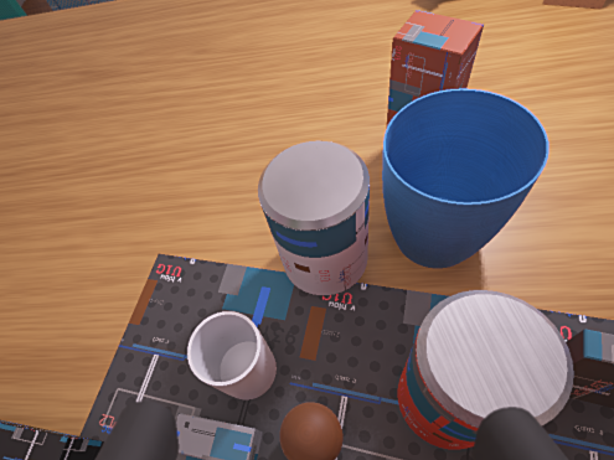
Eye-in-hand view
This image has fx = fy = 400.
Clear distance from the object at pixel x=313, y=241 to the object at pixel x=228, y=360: 54 mm
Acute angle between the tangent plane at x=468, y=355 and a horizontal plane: 0°
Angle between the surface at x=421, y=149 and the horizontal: 84°
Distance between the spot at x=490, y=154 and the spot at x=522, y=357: 184 mm
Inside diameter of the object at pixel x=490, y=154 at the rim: 95 mm
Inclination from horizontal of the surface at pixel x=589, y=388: 90°
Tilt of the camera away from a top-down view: 34°
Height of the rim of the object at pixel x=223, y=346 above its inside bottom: 58 mm
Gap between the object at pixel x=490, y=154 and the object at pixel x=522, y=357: 58 mm
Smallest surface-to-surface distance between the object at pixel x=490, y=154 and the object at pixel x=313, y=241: 12 mm
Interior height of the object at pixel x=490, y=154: 102 mm
